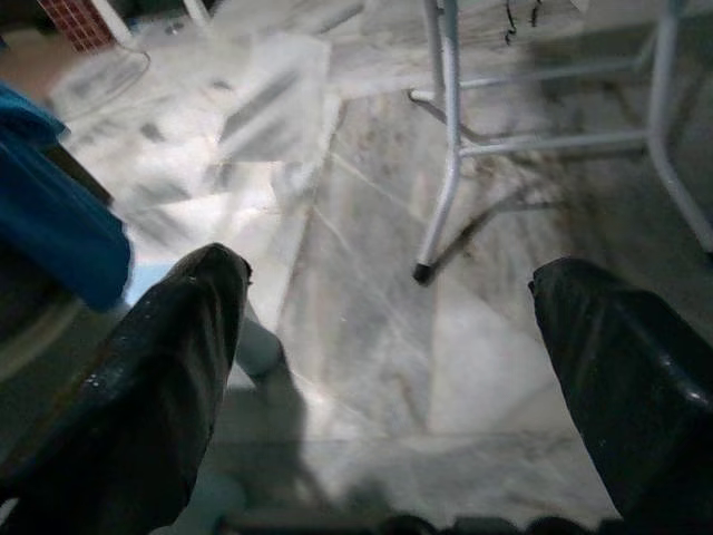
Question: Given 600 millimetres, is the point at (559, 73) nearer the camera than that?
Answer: no

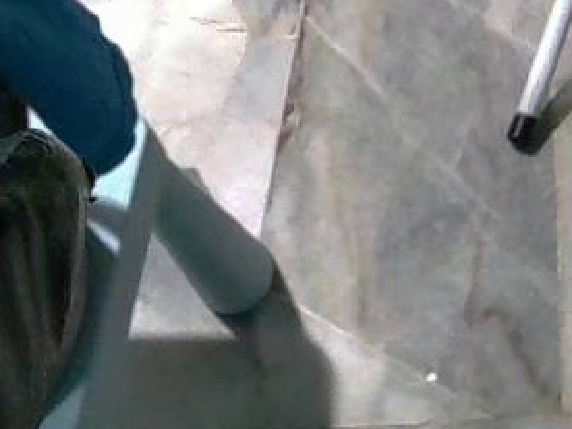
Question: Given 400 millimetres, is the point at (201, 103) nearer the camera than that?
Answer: no

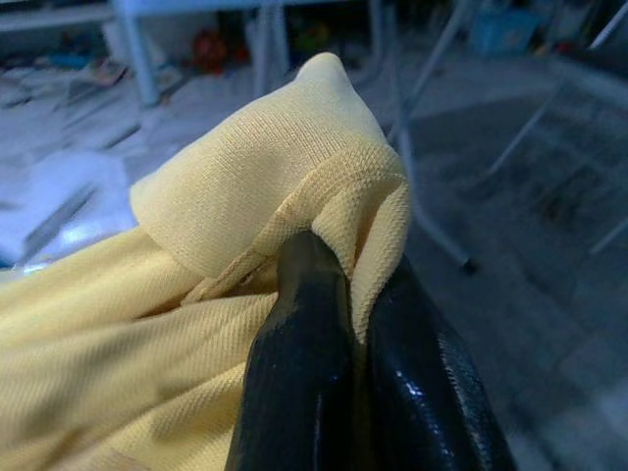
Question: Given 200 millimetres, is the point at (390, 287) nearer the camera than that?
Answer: yes

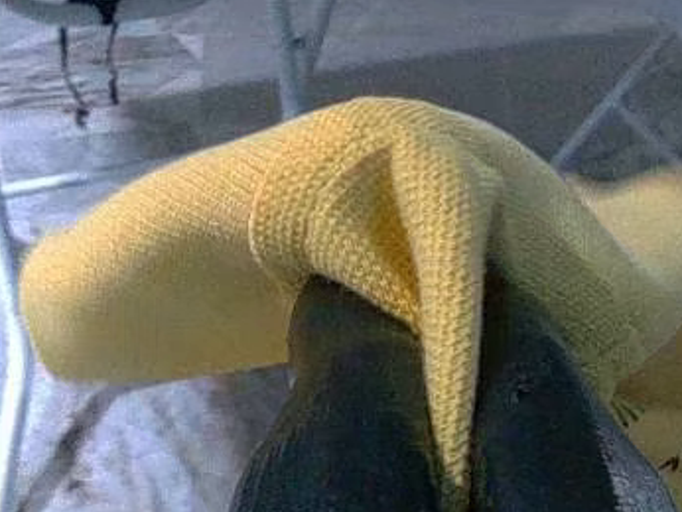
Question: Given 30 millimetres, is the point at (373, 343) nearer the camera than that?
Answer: no

